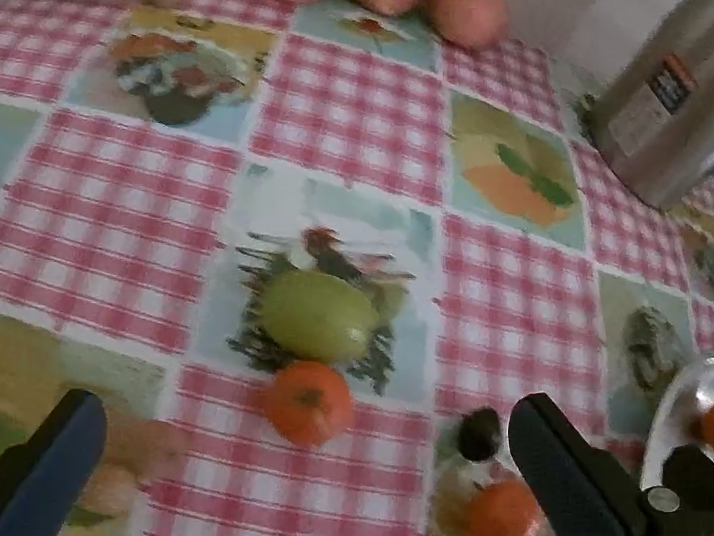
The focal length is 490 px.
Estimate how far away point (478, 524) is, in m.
0.188
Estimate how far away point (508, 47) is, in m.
0.412
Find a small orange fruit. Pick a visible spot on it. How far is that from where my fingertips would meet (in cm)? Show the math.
Where the fingertips would meet: pixel (302, 377), depth ≈ 13.1 cm
Small orange fruit: pixel (310, 399), depth ≈ 18.8 cm
Forward = object depth − fingertip depth = 18.8 − 13.1 = 5.7 cm
Right of the fingertips ≈ 0.3 cm
Down from the fingertips ≈ 2.4 cm
Total distance = √(forward² + right² + down²) = √(5.7² + 0.3² + 2.4²) = 6.2 cm
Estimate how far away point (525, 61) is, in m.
0.407
